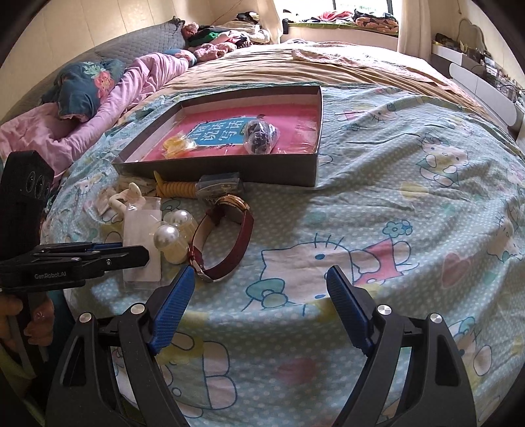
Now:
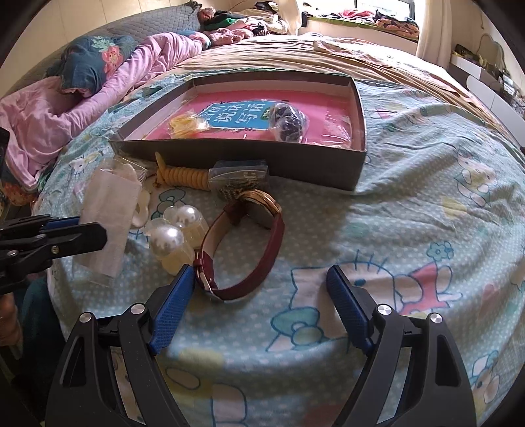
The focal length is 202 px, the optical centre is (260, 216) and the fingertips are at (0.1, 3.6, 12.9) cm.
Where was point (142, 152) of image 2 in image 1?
[142, 171]
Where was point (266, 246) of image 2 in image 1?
[237, 236]
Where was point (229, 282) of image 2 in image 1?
[215, 264]
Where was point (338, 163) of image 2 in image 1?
[299, 166]
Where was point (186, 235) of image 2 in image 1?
[181, 232]
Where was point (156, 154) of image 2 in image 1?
[154, 173]
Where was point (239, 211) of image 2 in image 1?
[218, 213]
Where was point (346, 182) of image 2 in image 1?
[306, 181]
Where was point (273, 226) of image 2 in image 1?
[242, 221]
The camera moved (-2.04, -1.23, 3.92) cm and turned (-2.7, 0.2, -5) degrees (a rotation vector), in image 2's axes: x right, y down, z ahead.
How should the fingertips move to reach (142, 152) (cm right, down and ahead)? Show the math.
Same point in image 1: (142, 171)
Lens distortion: too large to triangulate
Depth by eye ≈ 18.5 cm
Right of the camera ≈ -12.9 cm
Down from the camera ≈ -6.9 cm
Offset = (right, down, depth) − fingertips = (-12.9, -6.9, 18.5) − (0.1, 3.6, 12.9) = (-13.0, -10.5, 5.6) cm
Between the fingers? no
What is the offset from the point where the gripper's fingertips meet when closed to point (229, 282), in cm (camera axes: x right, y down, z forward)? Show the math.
Same point in image 1: (215, 264)
Lens distortion: small
With the camera's turn undone = (215, 264) rotated by (2.7, -0.2, 5) degrees = (211, 250)
Shift in y = 250 − 282 = -32 px
Pixels from centre = 250 − 216 = 34 px
Depth = (focal length × move down − pixels from centre × move ahead) / shift = (202 × (-1.23) − 34 × 3.92) / (-32) = (-248.46 − 133.28) / (-32) = -381.74 / (-32) = 11.9 cm
Right of the camera ≈ -1.9 cm
Down from the camera ≈ 4.1 cm
Offset = (right, down, depth) − fingertips = (-1.9, 4.1, 11.9) − (0.1, 3.6, 12.9) = (-2.0, 0.5, -1.0) cm
Between the fingers? maybe
